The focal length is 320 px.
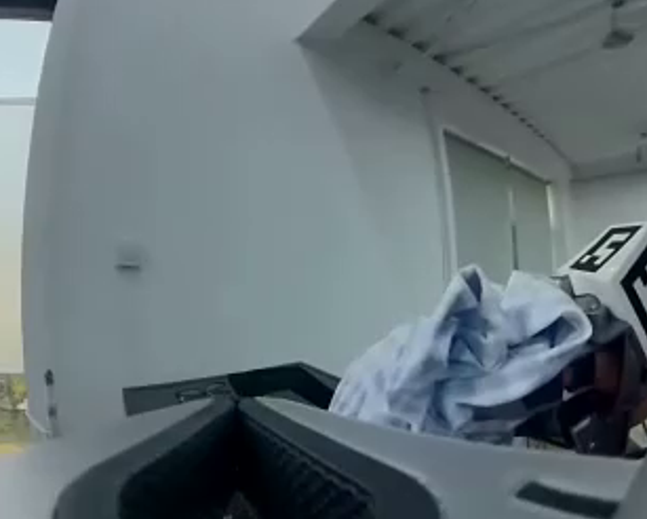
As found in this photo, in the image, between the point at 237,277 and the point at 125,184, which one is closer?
the point at 125,184

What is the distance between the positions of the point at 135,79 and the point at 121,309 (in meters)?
0.888

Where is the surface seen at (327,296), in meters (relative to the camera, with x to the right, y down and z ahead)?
(0.022, 0.173, 1.518)

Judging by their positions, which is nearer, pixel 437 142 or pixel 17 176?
pixel 17 176

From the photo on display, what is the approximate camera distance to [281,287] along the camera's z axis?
1.356 m

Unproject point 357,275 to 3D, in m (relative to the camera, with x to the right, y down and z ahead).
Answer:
(0.170, 0.079, 1.642)

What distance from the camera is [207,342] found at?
113.8cm

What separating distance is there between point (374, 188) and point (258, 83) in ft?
2.684

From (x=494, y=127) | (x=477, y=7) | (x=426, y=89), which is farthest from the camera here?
(x=494, y=127)

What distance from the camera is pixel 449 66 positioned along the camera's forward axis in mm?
2245

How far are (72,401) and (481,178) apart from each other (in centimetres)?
337.7

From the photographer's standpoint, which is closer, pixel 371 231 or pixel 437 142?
pixel 371 231

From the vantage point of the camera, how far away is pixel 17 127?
35.16 inches

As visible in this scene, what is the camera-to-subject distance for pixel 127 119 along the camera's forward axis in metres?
0.952

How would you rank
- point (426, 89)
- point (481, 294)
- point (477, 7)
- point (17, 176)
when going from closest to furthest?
point (481, 294)
point (17, 176)
point (477, 7)
point (426, 89)

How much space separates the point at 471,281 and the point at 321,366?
138.8 cm

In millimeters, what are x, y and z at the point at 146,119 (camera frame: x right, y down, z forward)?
(-638, -536, 997)

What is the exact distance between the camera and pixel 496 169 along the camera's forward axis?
3196mm

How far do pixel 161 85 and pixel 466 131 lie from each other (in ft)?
7.842

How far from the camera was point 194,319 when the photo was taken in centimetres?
111.0

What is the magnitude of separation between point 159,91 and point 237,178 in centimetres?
47.3

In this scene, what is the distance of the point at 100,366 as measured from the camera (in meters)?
0.881

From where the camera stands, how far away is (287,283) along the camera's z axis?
1.375 metres
